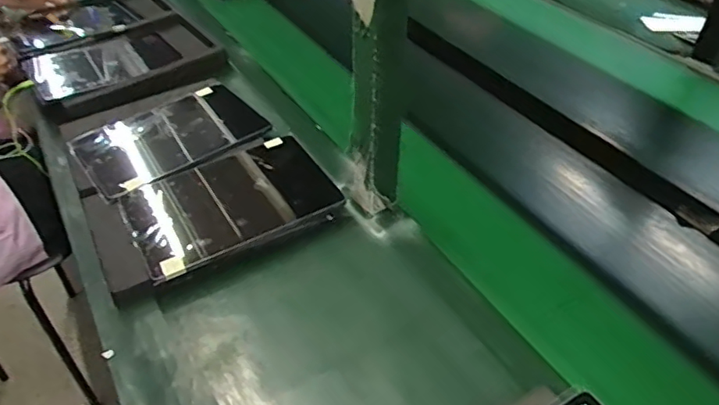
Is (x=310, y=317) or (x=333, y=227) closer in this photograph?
(x=310, y=317)

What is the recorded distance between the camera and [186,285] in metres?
0.624

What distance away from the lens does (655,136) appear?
50.68 inches

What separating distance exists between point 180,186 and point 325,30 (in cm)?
76.6

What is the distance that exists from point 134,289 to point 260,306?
0.133 m

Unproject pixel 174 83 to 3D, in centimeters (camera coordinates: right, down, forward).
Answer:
(-27.7, -17.8, 86.0)

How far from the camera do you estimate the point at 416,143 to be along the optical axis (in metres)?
0.712

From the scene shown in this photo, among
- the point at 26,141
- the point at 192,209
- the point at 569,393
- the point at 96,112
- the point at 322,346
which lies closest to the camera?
the point at 569,393

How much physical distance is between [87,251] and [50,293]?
0.682 m

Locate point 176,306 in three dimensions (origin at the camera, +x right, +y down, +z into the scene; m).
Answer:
(-0.193, 0.109, 0.608)

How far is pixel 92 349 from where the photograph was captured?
1.208 metres

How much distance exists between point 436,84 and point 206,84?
0.354m

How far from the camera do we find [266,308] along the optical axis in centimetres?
62.0

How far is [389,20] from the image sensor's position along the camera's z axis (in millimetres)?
593

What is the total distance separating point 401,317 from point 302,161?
0.256 meters

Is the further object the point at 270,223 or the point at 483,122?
the point at 483,122

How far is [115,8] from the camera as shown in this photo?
0.985m

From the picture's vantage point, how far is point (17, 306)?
1.205 metres

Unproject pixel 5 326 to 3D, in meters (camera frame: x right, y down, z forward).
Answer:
(-0.741, 0.259, 1.186)

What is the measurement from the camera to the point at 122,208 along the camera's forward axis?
67.5cm

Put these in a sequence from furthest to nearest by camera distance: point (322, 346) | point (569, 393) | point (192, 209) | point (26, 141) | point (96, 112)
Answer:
1. point (26, 141)
2. point (96, 112)
3. point (192, 209)
4. point (322, 346)
5. point (569, 393)

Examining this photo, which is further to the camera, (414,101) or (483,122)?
(483,122)

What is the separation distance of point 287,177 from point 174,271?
0.665 feet
